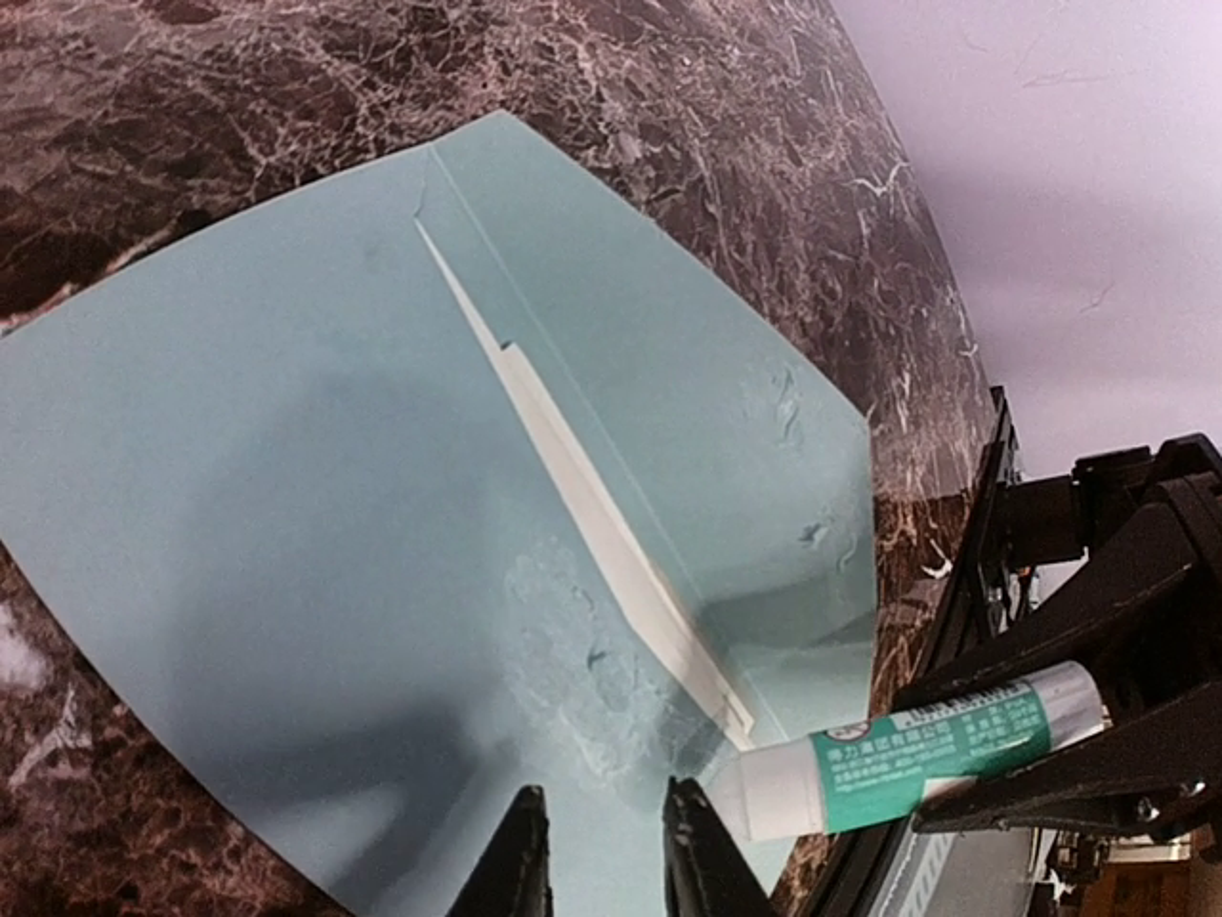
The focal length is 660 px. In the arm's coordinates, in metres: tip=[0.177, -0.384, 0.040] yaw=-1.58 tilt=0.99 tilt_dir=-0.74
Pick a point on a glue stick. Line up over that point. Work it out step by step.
Glue stick: pixel (860, 774)
Going straight down, the gripper lands at: (499, 779)
Gap right in the image ≈ 0.051 m
Gap up in the image ≈ -0.004 m
Image right, in the arm's axes = (cos(yaw), sin(yaw)) = (cos(-1.58), sin(-1.58)) = (-0.009, -1.000)
Image up, in the arm's axes = (-sin(yaw), cos(yaw)) = (1.000, -0.009)
Move = gap right × image right + gap up × image up = 0.051 × (-0.009, -1.000) + (-0.004) × (1.000, -0.009) = (-0.004, -0.051) m
Target = tip + move = (0.177, -0.384) + (-0.004, -0.051) = (0.173, -0.435) m
Distance to move = √((-0.004)² + (-0.051)²) = 0.051 m
Lined up before moving (within 0.02 m)? 0.051 ≥ 0.02, so no
